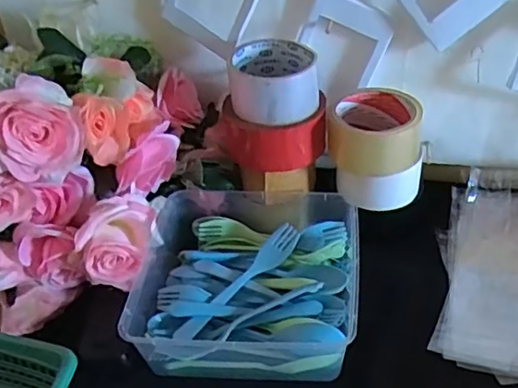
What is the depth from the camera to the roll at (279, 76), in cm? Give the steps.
Edges: (228, 80), (318, 80)
Physical size across the line of sight ≈ 8.9 cm
Apparent size = 318 - 228 = 90 px
Focal length ≈ 580 px
Depth = focal length · physical size / apparent size = 580 · 8.9 / 90 = 57.4 cm
